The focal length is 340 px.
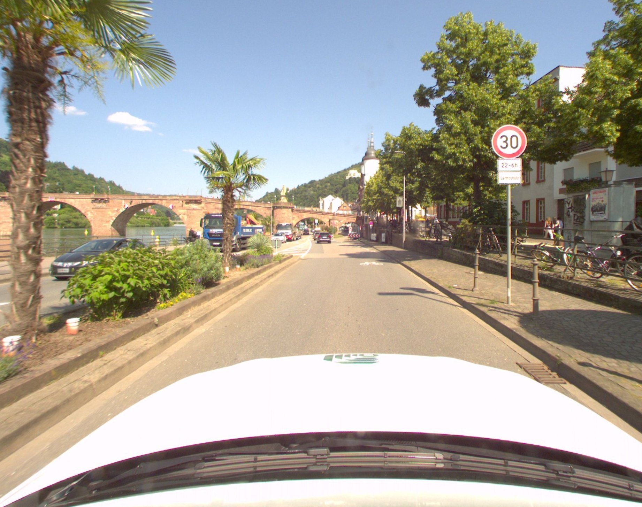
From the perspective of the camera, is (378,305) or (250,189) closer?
(378,305)

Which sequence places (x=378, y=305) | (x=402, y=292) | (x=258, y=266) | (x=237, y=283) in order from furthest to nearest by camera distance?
(x=258, y=266)
(x=237, y=283)
(x=402, y=292)
(x=378, y=305)

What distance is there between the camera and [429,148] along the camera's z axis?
575 inches

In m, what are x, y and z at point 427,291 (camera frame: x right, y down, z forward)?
(2.53, 0.89, 7.88)

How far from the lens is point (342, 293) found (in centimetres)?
792

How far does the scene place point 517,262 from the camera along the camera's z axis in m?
9.72

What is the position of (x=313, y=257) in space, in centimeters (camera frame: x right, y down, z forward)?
(-34, 22, 1930)

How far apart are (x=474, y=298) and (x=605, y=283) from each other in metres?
2.58

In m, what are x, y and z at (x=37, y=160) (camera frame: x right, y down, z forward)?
(-3.09, -1.02, 3.88)

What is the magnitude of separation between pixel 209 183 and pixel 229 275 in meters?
2.98

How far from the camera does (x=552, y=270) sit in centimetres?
803

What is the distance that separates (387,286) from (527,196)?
30.3m

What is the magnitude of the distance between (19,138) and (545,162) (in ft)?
48.2

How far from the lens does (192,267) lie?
7.74 meters

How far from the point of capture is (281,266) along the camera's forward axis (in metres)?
13.4

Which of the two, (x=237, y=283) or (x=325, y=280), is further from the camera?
(x=325, y=280)

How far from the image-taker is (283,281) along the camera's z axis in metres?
10.3

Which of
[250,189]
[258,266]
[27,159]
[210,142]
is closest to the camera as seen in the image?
[27,159]

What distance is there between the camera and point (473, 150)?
11.5 metres

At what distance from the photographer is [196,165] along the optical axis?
10.9 meters

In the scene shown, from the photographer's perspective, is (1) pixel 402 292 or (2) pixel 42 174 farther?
(1) pixel 402 292

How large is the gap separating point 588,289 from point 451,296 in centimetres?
250

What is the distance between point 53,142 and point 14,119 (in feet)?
1.22
